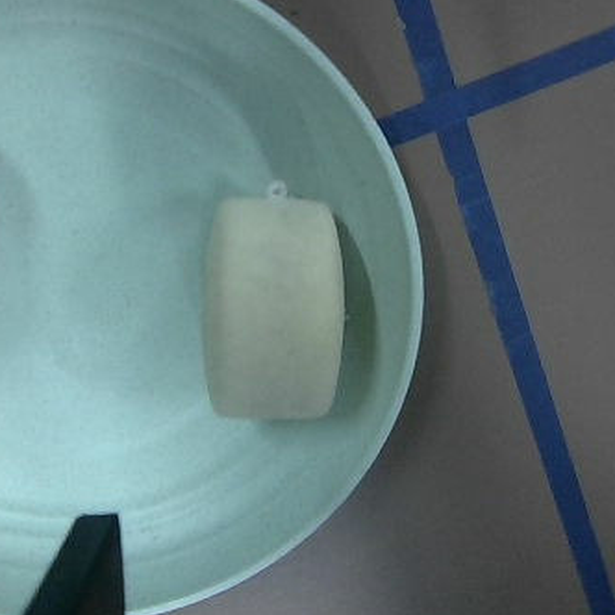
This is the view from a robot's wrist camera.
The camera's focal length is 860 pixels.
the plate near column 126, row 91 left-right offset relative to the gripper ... Left: 6 cm.
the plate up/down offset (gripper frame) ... Up: 9 cm.
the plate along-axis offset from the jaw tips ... 8 cm.
